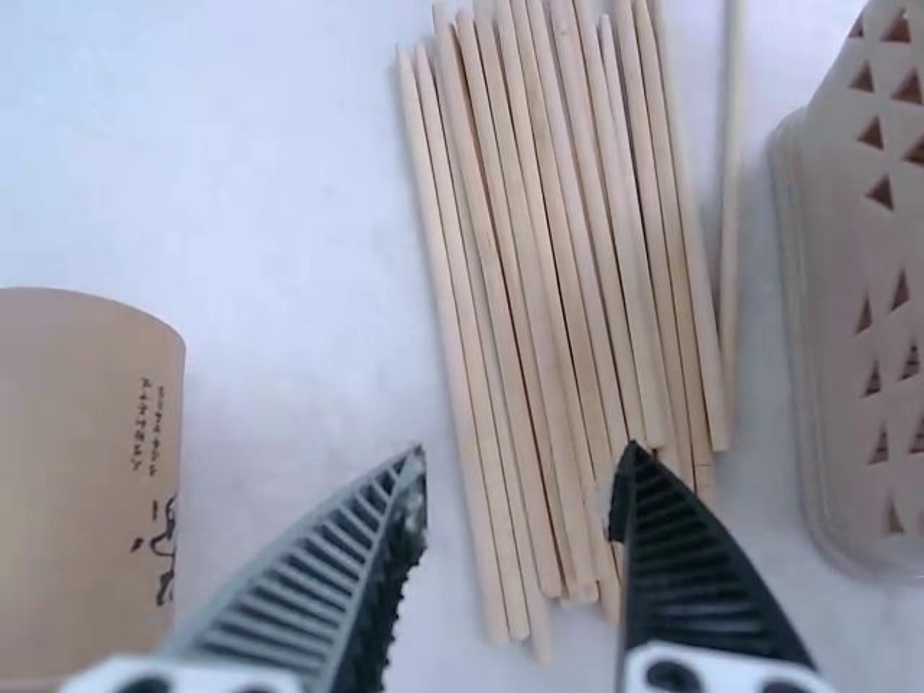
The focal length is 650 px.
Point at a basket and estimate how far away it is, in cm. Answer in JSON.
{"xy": [866, 289], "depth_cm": 15.4}
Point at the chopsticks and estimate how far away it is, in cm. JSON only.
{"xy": [556, 289], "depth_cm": 19.2}
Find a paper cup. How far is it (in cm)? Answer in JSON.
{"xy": [81, 477], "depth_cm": 13.2}
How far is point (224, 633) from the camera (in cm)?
8.4
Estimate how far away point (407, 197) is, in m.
0.208
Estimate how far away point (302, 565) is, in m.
0.097
